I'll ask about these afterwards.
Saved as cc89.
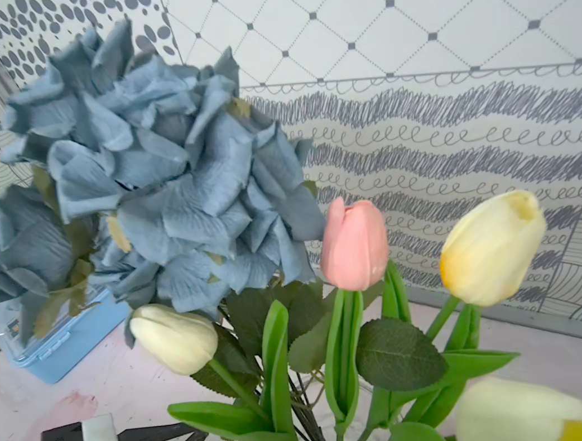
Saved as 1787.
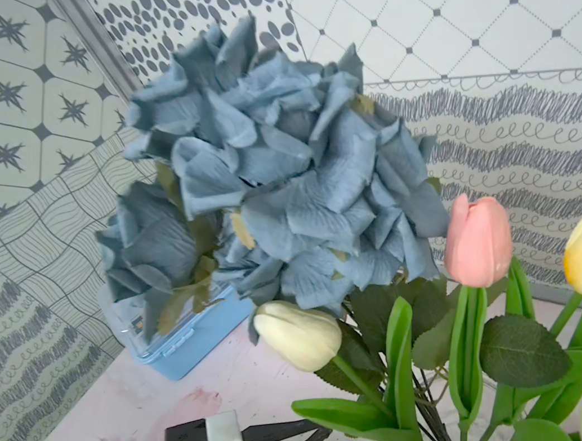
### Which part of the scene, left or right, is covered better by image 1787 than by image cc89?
Left.

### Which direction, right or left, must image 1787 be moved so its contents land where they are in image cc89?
Left.

